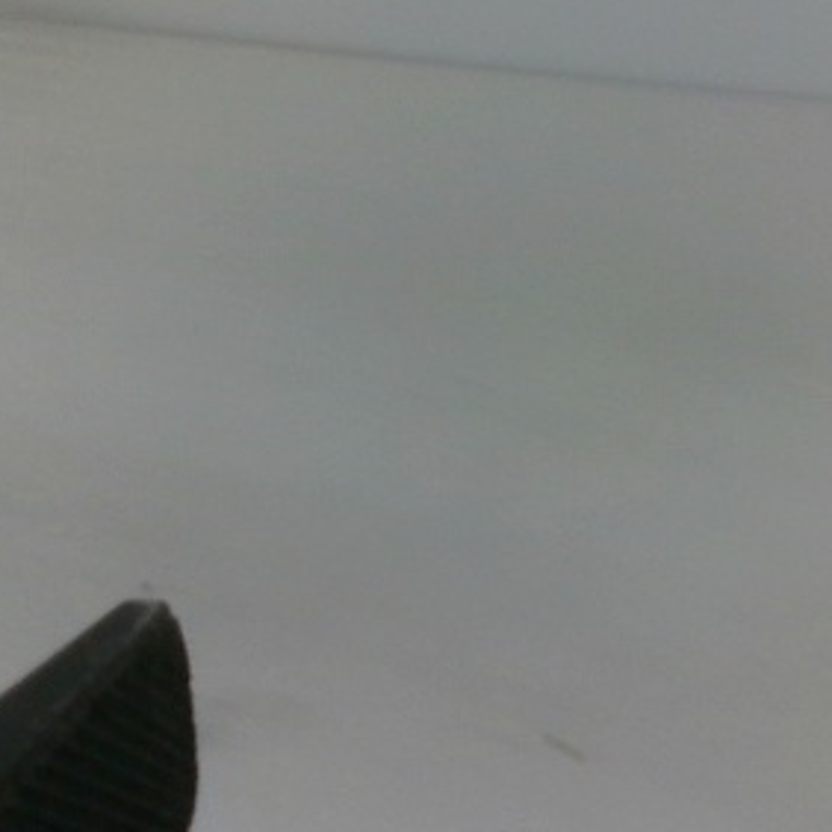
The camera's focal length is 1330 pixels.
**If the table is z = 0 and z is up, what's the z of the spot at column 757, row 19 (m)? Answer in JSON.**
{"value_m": 0.041}

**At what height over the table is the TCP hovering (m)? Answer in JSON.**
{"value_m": 0.206}

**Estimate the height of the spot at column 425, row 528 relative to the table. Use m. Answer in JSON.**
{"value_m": 0.000}

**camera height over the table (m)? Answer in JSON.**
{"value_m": 0.306}

